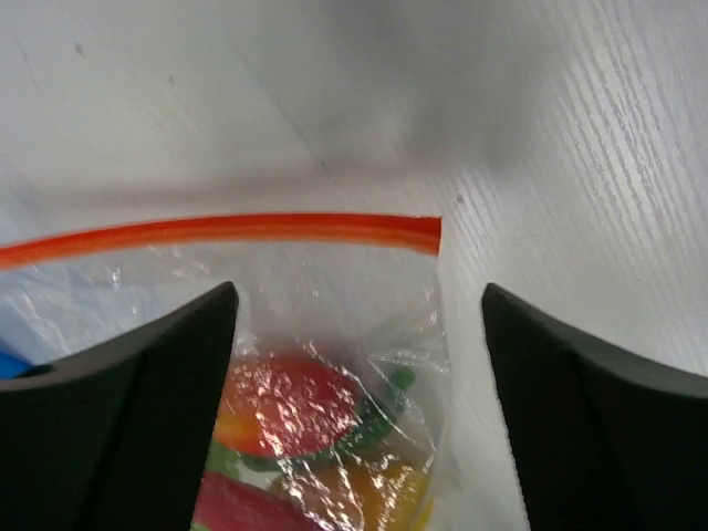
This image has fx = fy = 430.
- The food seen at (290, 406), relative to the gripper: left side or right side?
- Pretty sure it's left.
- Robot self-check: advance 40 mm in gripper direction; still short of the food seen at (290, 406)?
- no
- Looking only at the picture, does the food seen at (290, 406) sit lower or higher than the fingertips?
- In the picture, the food seen at (290, 406) appears lower than the fingertips.
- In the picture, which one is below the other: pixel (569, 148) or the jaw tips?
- The jaw tips appear below pixel (569, 148) in the picture.
